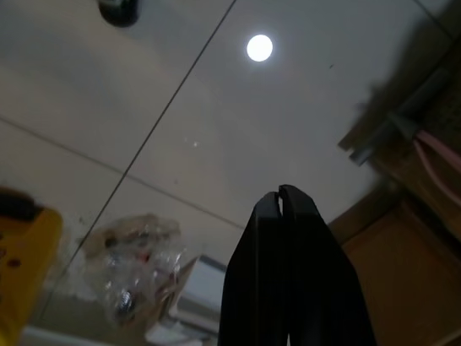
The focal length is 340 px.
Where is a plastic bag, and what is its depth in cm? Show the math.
Pixel: (134, 253)
Edge pixels: (85, 281), (180, 259)
Size in pixels = √((180 − 85)² + (281 − 259)²) = 98 px
True size ≈ 21.0 cm
Depth = focal length × true size / size in pixels = 340 × 21.0 / 98 = 72.9 cm
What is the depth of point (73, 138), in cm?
64.8
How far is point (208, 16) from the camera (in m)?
0.58
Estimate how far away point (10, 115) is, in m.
0.61
